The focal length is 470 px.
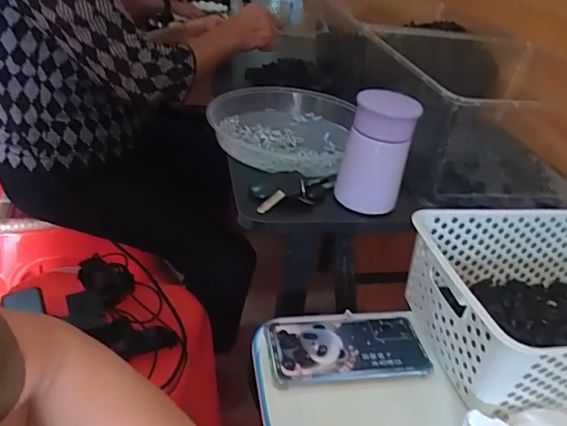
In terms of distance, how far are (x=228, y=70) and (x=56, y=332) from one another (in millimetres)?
694

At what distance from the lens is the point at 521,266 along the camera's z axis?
2.047 ft

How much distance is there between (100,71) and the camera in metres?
0.745

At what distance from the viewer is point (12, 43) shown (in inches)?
30.39

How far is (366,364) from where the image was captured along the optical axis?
0.481 meters

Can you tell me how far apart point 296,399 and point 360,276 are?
0.900ft

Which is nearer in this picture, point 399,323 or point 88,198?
point 399,323

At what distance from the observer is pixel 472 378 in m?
0.449

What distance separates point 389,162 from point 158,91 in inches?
16.11

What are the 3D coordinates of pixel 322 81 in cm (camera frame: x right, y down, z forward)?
(8.0, -27.0, 97.0)

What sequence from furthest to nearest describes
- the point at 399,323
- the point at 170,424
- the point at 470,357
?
1. the point at 399,323
2. the point at 470,357
3. the point at 170,424

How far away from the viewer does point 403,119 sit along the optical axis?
497 millimetres

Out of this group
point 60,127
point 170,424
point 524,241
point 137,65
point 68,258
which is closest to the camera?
point 170,424

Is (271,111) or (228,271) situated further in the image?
(228,271)

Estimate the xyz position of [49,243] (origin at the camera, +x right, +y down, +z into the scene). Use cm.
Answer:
(-46.4, 6.0, 94.0)

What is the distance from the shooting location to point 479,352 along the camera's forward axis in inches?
17.11

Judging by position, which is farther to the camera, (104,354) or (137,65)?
(137,65)

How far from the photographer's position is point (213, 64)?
3.009ft

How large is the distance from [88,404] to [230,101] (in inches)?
20.81

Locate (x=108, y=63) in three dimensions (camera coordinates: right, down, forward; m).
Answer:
(-0.268, -0.228, 0.724)

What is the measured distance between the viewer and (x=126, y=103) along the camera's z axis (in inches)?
35.09

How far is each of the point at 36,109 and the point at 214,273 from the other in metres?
0.439

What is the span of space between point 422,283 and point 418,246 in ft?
0.171
